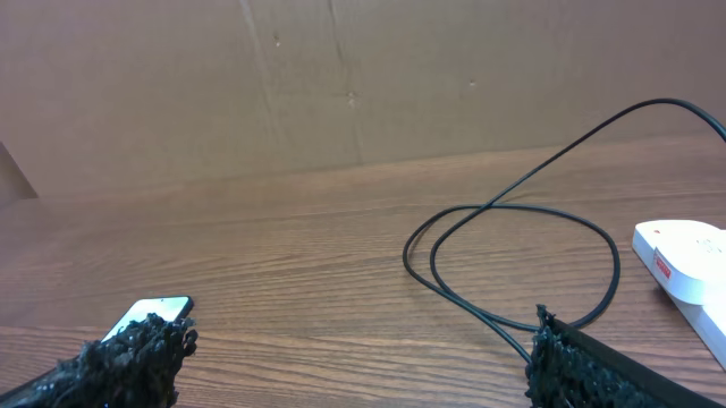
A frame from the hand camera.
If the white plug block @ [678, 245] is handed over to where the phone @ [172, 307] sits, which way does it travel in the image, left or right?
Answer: left
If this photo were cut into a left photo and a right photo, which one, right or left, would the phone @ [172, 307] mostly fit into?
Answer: left
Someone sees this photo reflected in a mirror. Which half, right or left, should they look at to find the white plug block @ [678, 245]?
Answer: left
